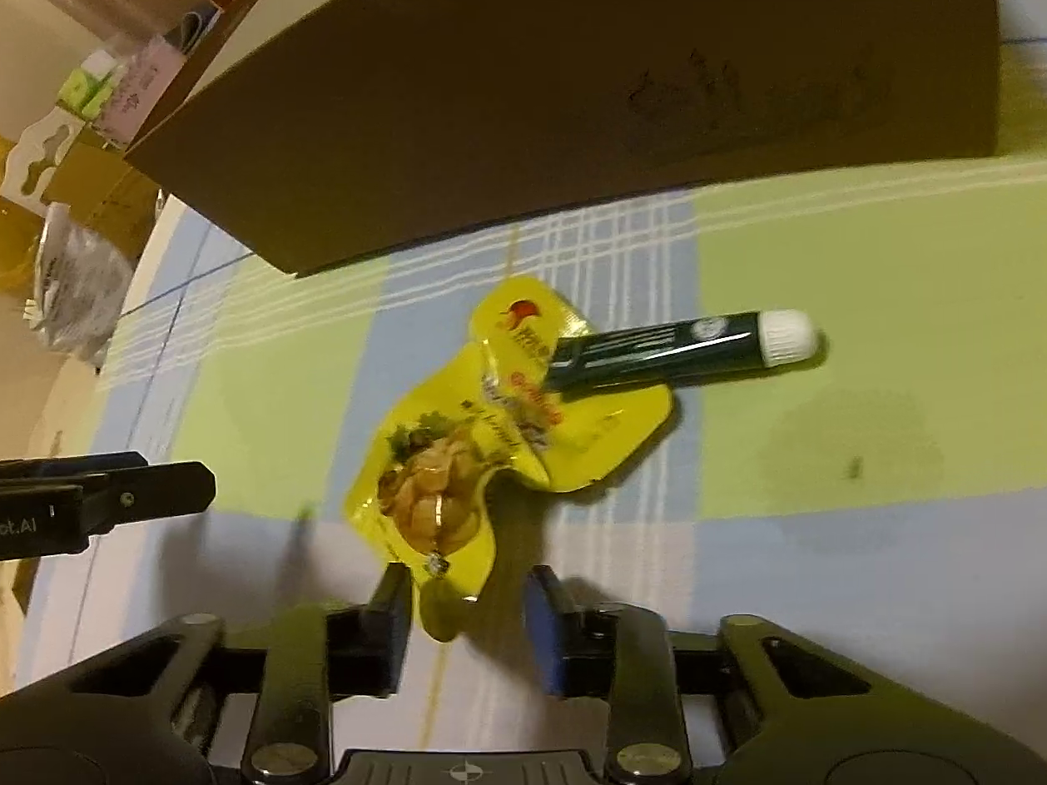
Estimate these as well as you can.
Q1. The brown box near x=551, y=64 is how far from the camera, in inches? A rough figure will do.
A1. Somewhere near 6 inches.

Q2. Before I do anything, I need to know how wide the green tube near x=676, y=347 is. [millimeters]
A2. Roughly 17 millimeters.

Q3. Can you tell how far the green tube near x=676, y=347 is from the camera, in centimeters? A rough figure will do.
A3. Roughly 16 centimeters from the viewpoint.

